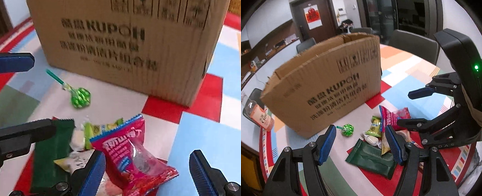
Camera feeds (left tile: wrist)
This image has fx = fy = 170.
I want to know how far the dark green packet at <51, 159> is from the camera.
16.6 cm
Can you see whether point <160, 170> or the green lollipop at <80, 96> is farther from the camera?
the green lollipop at <80, 96>
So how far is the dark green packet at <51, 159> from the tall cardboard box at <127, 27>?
15.5 cm
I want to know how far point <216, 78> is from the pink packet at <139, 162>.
17.8 cm
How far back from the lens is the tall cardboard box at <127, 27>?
14.8 cm
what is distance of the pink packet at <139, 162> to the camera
14.1 cm
